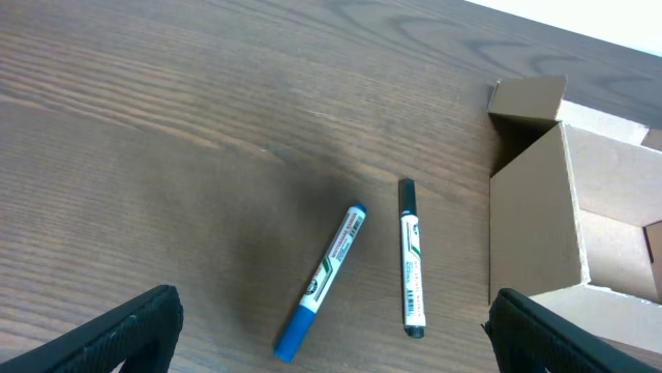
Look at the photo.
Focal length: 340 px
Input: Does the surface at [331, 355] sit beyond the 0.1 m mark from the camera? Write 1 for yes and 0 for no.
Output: 1
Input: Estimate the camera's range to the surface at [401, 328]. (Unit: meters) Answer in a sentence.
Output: Relative to the camera, the surface at [401, 328] sits at a depth of 0.272 m.
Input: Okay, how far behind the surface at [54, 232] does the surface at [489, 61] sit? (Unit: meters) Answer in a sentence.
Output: From the viewpoint, the surface at [489, 61] is farther than the surface at [54, 232] by approximately 0.192 m.
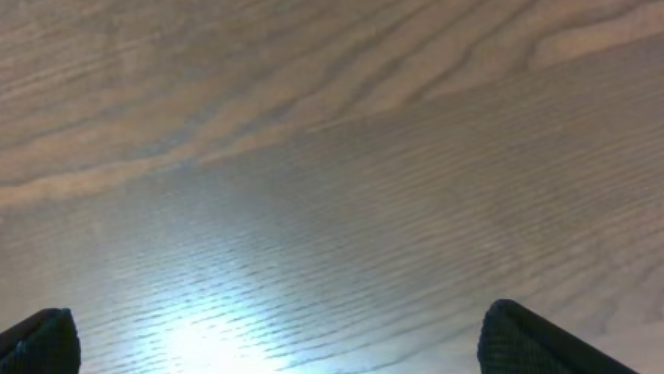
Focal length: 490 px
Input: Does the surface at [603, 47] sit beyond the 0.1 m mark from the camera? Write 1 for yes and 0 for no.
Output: 1
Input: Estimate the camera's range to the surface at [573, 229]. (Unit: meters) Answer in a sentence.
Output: Relative to the camera, the surface at [573, 229] sits at a depth of 0.330 m.
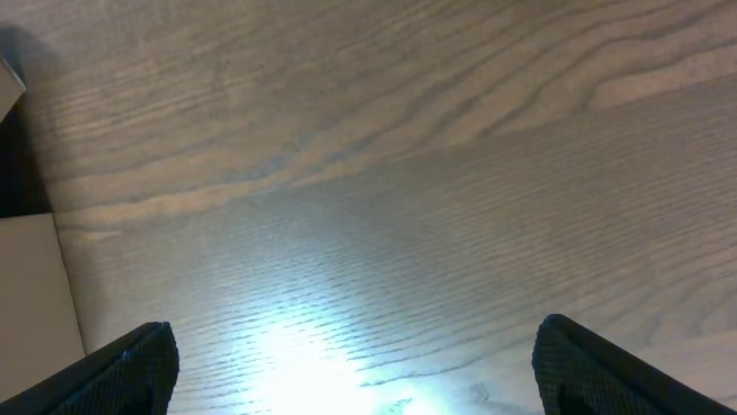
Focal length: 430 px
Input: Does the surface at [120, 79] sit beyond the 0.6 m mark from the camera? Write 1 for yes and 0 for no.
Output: 0
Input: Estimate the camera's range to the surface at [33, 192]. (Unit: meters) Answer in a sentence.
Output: Relative to the camera, the surface at [33, 192] sits at a depth of 0.323 m.
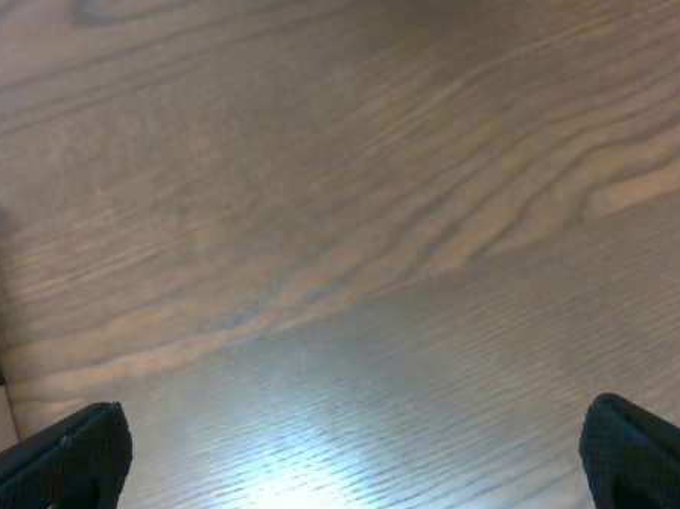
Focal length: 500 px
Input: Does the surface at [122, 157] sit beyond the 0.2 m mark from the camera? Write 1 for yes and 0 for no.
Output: 1
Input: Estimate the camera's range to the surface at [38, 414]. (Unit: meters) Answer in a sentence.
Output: Relative to the camera, the surface at [38, 414] sits at a depth of 0.347 m.
